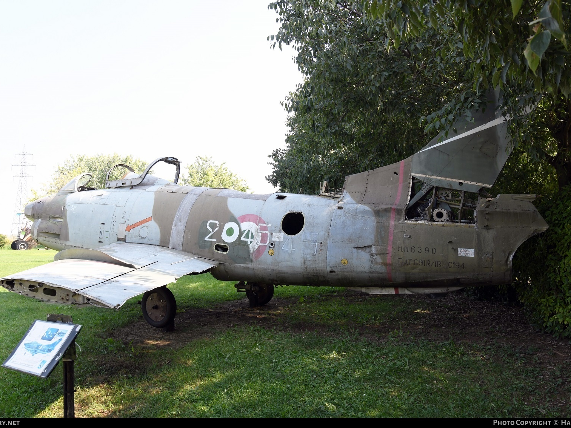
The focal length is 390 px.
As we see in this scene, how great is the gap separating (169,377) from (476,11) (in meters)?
6.34

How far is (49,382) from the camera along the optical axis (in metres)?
5.51

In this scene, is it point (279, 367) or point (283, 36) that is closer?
point (279, 367)

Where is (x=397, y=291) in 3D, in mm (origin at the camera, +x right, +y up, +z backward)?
(2062, -1435, -7183)

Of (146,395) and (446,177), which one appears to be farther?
(446,177)

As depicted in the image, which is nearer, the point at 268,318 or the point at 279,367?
the point at 279,367

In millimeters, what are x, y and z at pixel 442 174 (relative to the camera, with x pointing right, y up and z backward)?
(2788, 712, -6924)

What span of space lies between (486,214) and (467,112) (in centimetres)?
172

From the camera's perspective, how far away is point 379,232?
7.05 meters

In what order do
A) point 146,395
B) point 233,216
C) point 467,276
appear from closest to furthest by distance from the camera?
point 146,395
point 467,276
point 233,216

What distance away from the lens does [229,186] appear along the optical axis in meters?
54.5

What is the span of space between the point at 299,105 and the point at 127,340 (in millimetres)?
6491

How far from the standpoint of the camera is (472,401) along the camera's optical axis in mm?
4780

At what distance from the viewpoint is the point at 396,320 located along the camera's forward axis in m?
8.60

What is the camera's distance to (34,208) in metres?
10.4

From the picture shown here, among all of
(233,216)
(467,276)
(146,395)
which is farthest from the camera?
(233,216)

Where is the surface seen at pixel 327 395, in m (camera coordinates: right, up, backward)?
(0.55, -2.36, -5.05)

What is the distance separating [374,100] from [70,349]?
698 cm

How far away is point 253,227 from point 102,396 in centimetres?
391

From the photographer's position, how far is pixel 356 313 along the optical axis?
936cm

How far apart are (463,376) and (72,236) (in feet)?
29.1

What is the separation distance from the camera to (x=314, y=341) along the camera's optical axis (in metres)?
7.18

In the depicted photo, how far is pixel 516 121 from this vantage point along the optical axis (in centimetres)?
615
